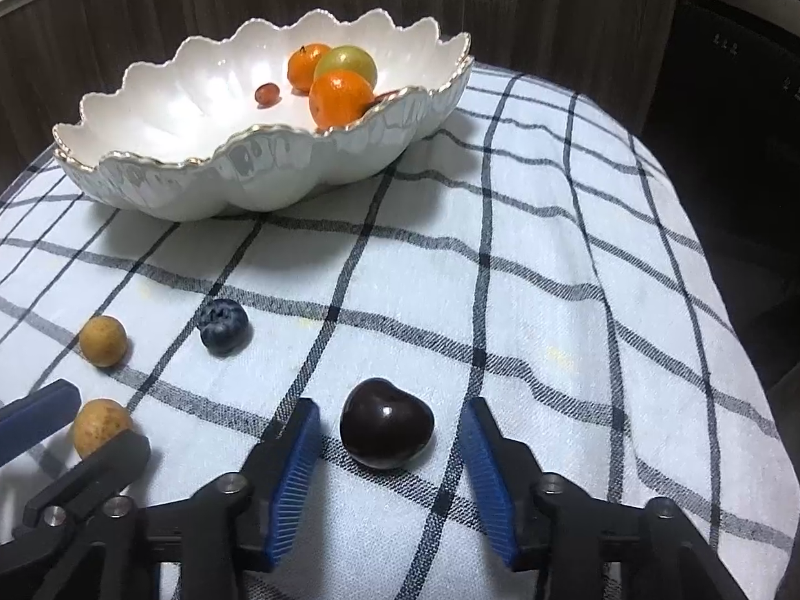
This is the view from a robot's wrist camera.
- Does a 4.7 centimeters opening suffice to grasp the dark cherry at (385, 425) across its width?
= yep
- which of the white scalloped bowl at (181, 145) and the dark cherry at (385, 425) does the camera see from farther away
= white scalloped bowl
